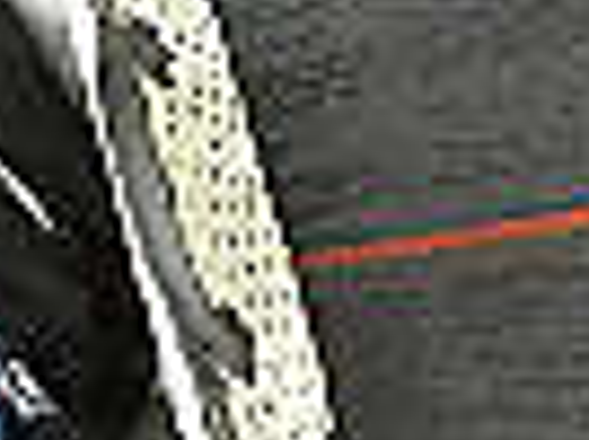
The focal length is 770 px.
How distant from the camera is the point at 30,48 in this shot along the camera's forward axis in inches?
13.92

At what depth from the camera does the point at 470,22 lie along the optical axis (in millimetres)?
441

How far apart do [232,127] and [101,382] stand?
157 mm

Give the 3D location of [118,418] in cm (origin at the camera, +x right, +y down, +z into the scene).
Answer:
(-8.5, 9.6, 36.7)

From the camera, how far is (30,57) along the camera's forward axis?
35.3cm

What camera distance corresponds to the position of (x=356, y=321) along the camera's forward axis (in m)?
0.449

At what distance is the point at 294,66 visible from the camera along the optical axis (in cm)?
46.1

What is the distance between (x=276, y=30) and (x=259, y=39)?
1.2 cm

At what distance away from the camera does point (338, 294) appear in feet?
1.483

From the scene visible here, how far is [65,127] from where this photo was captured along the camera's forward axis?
0.368 metres

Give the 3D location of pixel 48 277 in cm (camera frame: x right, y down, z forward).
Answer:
(-11.4, 2.7, 34.6)

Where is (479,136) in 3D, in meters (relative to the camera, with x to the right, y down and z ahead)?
(0.098, -0.046, 0.438)

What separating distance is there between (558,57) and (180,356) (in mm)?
269

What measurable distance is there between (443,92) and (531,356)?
14.7cm

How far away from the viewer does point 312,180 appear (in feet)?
1.500

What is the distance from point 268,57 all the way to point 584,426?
10.24 inches

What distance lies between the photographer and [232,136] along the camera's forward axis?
16.62 inches

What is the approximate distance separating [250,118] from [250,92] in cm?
1.6
